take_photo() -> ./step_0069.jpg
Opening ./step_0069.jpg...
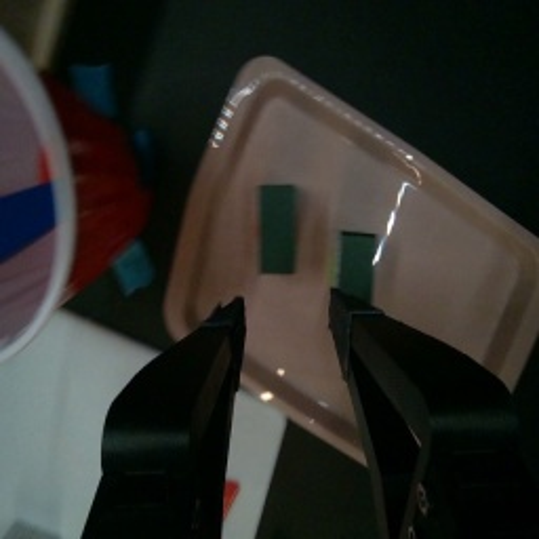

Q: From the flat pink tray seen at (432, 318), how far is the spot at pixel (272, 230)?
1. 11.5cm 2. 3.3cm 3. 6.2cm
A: 1. 11.5cm
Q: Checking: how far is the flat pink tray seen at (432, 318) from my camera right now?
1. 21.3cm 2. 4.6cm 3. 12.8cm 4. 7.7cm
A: 1. 21.3cm
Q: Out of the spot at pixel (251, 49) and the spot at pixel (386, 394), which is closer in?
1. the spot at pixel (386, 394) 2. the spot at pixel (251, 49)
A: 1. the spot at pixel (386, 394)
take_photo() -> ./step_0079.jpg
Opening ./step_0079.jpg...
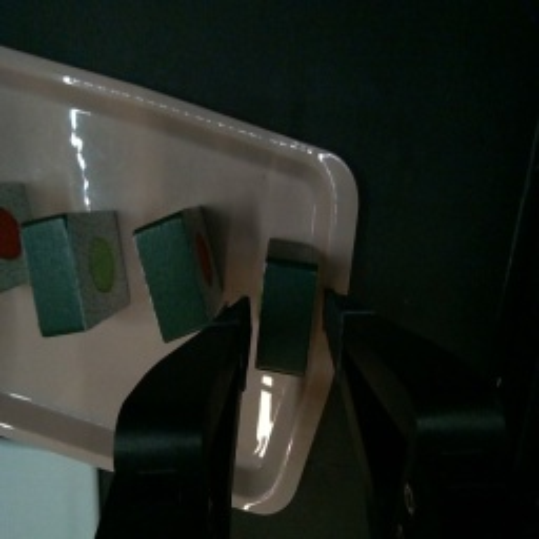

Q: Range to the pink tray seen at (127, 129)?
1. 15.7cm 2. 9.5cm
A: 1. 15.7cm
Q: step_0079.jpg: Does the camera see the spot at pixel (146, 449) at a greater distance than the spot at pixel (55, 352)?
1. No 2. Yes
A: 1. No
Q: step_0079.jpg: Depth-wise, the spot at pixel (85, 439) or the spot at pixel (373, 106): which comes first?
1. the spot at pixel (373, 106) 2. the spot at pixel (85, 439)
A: 1. the spot at pixel (373, 106)
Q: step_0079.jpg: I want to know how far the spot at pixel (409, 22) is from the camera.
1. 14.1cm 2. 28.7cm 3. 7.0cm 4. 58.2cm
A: 1. 14.1cm
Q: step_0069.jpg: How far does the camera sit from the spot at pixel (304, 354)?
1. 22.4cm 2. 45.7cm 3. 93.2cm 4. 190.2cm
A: 1. 22.4cm
